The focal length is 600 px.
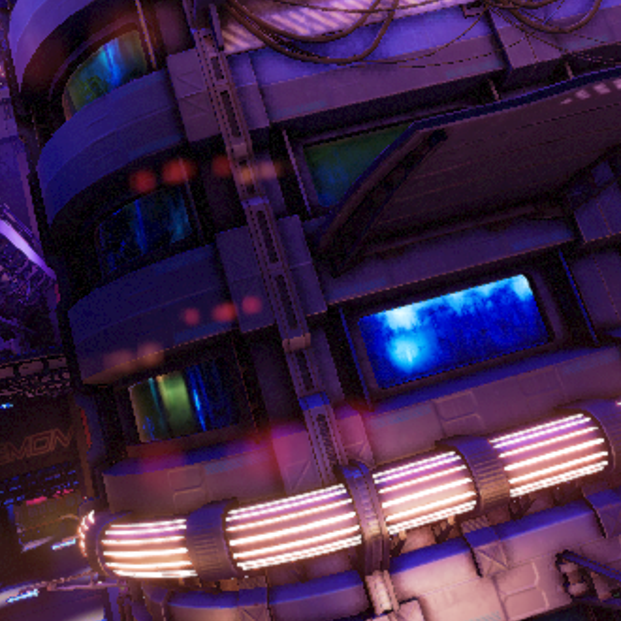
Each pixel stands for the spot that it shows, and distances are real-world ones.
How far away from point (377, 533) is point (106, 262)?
251 inches

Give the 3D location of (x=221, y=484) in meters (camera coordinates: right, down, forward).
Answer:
(-1.32, 2.44, 8.72)

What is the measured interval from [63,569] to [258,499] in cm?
4859

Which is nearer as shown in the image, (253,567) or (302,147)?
(253,567)

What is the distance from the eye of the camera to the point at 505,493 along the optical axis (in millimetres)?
8369

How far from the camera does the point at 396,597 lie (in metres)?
8.51

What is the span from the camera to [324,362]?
9445 millimetres

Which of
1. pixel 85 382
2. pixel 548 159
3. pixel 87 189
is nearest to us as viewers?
pixel 548 159

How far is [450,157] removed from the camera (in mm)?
6464

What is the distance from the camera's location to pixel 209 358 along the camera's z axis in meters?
9.33

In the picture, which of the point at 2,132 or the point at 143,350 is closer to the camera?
the point at 143,350

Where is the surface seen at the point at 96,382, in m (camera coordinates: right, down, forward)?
(-4.12, 1.38, 11.18)

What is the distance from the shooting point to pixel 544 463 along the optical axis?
859 centimetres

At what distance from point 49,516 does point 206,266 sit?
79.9m

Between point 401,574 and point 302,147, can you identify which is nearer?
point 401,574

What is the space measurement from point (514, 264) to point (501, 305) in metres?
0.71

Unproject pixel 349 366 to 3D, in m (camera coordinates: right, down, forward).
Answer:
(0.51, 0.81, 9.57)

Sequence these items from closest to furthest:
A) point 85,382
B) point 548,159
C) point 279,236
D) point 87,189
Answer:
1. point 548,159
2. point 279,236
3. point 87,189
4. point 85,382

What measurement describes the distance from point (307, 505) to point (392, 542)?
5.36ft

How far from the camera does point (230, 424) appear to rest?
30.9 ft

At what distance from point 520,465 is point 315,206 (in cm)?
465

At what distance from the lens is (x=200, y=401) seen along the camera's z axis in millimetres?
9606

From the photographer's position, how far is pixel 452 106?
34.9 ft
